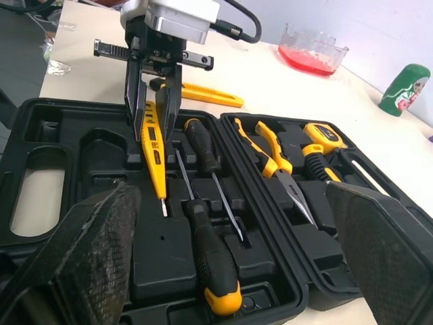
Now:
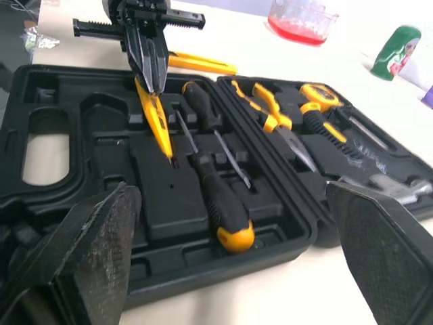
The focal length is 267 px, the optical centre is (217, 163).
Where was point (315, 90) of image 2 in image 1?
[319, 129]
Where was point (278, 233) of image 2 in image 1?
[269, 292]
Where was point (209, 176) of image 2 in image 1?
[202, 228]
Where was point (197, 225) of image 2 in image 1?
[184, 284]
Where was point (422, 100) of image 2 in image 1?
[430, 139]
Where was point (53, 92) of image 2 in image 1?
[56, 125]
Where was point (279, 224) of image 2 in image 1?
[271, 282]
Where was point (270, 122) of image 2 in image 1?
[270, 166]
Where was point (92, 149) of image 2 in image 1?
[87, 191]
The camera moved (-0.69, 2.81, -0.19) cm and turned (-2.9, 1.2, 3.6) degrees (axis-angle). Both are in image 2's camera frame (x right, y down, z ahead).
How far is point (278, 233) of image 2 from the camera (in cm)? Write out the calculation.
Match in image 1: (269, 292)
Lens distortion: small
Without the rotation = (269, 292) rotated by (2.9, -1.2, -3.6) degrees = (269, 272)
Parallax in y = 272 - 233 = 39 px
Pixels from centre = 272 - 163 = 109 px
Depth = (focal length * move down - pixels from centre * move ahead) / parallax = (267 * 2.81 - 109 * (-0.19)) / 39 = (750.27 - (-20.71)) / 39 = 770.98 / 39 = 19.8 cm
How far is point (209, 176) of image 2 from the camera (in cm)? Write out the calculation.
Match in image 1: (202, 228)
Lens distortion: small
Without the rotation = (202, 228) rotated by (2.9, -1.2, -3.6) degrees = (200, 215)
Parallax in y = 215 - 176 = 39 px
Pixels from centre = 215 - 163 = 52 px
Depth = (focal length * move down - pixels from centre * move ahead) / parallax = (267 * 2.81 - 52 * (-0.19)) / 39 = (750.27 - (-9.88)) / 39 = 760.15 / 39 = 19.5 cm
